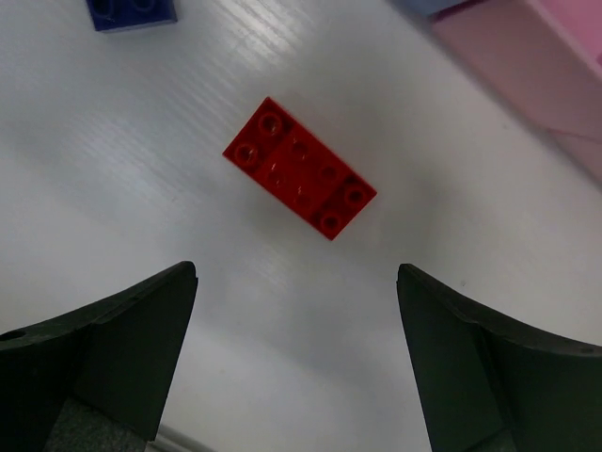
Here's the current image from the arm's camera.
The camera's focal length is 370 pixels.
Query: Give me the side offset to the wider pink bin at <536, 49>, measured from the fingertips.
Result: Something like 7.3 centimeters to the right.
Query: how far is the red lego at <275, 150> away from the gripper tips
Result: The red lego at <275, 150> is 5.1 centimeters away.
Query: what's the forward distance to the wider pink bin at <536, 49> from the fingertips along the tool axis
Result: Around 2.8 centimeters to go.
